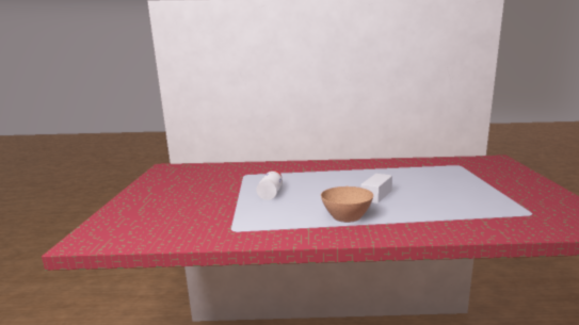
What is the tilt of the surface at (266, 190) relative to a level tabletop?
Approximately 90°
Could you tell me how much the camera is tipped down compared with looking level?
Approximately 15°
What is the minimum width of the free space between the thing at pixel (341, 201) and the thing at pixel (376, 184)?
Approximately 47 mm
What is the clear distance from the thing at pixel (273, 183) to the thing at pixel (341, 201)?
Approximately 135 mm
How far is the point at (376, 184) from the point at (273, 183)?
Approximately 229 mm
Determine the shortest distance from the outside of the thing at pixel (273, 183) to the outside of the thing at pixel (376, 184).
Approximately 188 mm
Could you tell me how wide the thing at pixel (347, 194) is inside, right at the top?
Approximately 103 mm
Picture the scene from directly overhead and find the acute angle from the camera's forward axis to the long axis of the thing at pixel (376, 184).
Approximately 32°
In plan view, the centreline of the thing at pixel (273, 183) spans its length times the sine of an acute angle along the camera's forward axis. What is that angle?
Approximately 80°
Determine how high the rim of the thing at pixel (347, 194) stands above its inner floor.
Approximately 41 mm
